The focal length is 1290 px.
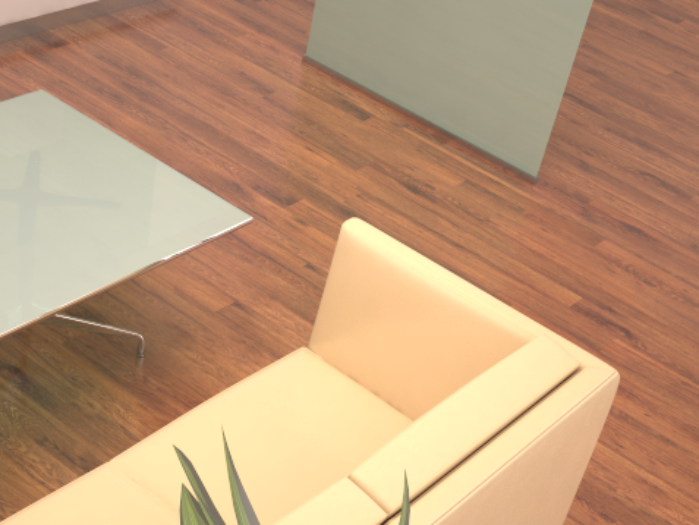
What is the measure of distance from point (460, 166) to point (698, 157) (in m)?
1.29

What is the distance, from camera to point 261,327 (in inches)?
174

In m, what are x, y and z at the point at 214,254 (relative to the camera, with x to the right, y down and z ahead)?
(-0.49, -0.03, 4.74)

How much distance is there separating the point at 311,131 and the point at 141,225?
201 centimetres

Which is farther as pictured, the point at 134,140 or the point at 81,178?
the point at 134,140

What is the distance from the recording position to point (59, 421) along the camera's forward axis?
3830 millimetres

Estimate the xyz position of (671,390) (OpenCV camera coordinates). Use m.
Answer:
(1.14, 0.45, 4.57)

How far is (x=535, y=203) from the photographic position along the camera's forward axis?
5.53m

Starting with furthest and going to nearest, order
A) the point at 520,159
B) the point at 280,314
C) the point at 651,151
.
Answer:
the point at 651,151
the point at 520,159
the point at 280,314

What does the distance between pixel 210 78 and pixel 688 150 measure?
228 centimetres

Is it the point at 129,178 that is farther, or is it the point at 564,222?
the point at 564,222

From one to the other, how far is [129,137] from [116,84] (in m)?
0.45

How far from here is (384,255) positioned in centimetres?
347

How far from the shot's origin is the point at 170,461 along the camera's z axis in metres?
3.17

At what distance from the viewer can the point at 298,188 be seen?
17.2 feet

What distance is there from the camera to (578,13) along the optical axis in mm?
5291

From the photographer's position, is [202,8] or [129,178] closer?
[129,178]

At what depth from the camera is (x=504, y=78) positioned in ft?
18.4

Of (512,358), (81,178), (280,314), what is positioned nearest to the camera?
(512,358)

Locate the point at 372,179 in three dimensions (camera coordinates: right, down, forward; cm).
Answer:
(10, -34, 543)

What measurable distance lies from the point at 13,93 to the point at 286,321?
177 centimetres

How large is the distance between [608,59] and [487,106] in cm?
156

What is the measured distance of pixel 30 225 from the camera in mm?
3658
